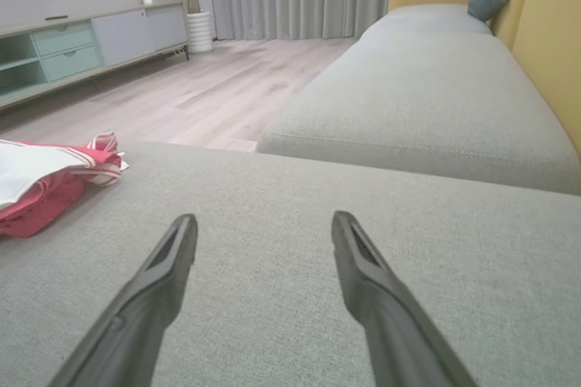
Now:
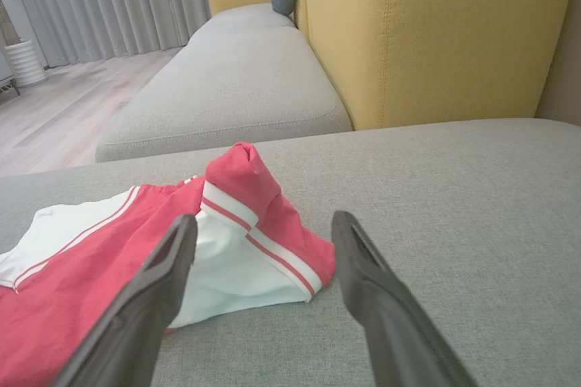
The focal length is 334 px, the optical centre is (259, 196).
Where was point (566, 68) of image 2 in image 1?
out of view
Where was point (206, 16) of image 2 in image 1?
[380, 9]
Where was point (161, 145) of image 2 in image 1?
[331, 148]
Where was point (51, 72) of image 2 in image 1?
[217, 44]
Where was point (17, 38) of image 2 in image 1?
[198, 8]
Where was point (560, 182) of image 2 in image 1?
out of view
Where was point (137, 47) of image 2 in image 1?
[300, 32]
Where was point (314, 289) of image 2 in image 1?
out of view
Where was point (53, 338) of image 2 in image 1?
out of view
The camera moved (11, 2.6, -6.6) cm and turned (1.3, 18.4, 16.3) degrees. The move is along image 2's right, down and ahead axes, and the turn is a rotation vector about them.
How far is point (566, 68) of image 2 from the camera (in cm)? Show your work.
In image 1: out of view, so can't triangulate
Depth ≈ 52.3 cm
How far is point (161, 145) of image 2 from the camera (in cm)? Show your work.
In image 1: (331, 148)
Lens distortion: small
With the camera's turn undone = (331, 148) rotated by (-1.3, -18.4, -16.3) degrees = (209, 153)
Parallax in x = 209 - 161 = 48 px
Pixels from centre = 209 - 259 = -50 px
Depth = (focal length · move right - pixels from centre · move ahead) / parallax = (334 · 11 - (-50) · (-6.6)) / 48 = (3674 - 330) / 48 = 3344 / 48 = 69.7 cm
